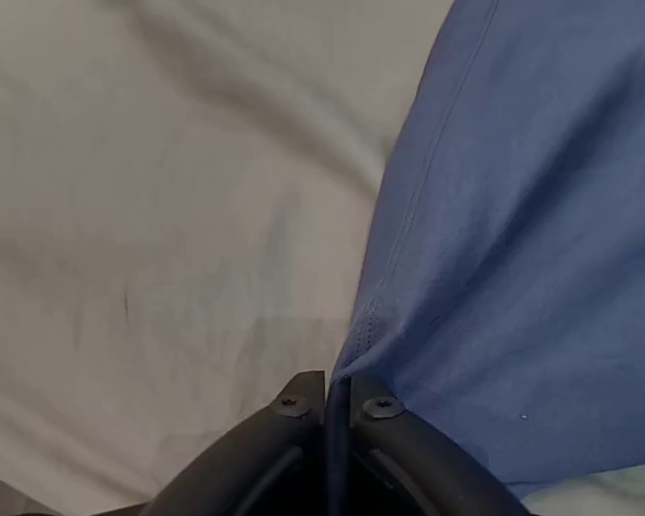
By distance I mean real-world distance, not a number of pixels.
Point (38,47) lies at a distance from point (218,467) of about 293 millimeters.
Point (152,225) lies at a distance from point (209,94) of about 74 millimeters.
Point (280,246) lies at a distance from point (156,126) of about 91 millimeters.
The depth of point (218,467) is 72 millimeters.
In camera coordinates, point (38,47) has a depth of 228 millimeters.
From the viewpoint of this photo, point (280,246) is 170 millimeters away.
